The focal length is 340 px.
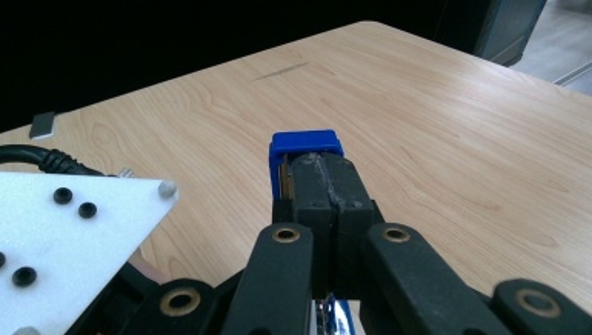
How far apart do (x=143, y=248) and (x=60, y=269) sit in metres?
0.179

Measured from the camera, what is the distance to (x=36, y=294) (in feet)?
0.228

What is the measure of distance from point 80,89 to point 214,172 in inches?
18.50

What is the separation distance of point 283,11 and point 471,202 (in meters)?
0.723

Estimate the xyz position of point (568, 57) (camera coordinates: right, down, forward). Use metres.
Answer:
(1.581, -0.639, 1.938)

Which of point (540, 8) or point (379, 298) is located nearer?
point (379, 298)

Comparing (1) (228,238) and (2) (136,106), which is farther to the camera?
(2) (136,106)

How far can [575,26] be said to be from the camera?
2288 millimetres

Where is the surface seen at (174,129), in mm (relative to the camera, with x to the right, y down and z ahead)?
(-128, -40, 351)

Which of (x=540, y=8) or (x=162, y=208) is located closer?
(x=162, y=208)

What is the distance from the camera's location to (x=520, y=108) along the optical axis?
37.1 centimetres

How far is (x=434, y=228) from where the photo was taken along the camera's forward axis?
0.251m

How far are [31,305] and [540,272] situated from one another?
0.269 m

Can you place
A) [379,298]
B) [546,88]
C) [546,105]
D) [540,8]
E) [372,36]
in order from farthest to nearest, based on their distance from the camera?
[540,8], [372,36], [546,88], [546,105], [379,298]

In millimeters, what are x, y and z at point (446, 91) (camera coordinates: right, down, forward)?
(181, -91, 400)

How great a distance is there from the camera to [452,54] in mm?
478

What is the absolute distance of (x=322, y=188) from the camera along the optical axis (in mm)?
88

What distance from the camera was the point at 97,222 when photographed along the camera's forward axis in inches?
3.44

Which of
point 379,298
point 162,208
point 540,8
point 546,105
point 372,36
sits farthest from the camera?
point 540,8

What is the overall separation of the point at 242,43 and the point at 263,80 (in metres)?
0.414

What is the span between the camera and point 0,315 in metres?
0.064

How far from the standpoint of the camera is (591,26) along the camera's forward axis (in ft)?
7.488

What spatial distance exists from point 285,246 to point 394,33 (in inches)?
21.79
